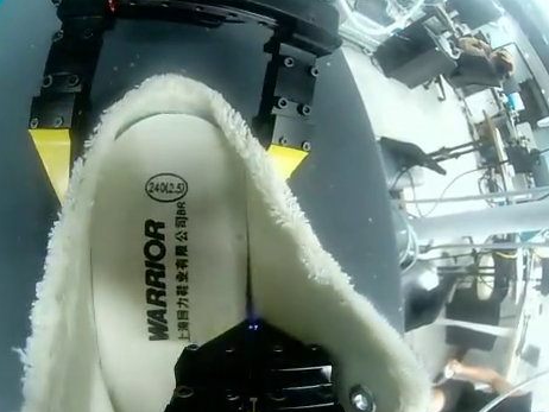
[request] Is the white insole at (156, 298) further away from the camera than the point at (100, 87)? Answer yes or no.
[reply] No.
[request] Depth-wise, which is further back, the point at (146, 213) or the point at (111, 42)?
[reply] The point at (111, 42).
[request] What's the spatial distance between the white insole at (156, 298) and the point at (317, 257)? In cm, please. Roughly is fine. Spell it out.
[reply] Six centimetres.
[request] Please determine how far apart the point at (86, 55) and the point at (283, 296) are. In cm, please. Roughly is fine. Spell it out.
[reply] Twelve centimetres.
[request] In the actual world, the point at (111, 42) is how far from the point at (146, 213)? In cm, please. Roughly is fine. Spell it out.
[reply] Thirteen centimetres.
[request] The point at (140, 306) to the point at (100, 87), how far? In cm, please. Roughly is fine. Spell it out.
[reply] Thirteen centimetres.
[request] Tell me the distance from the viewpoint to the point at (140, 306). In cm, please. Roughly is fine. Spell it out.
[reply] Eight centimetres.
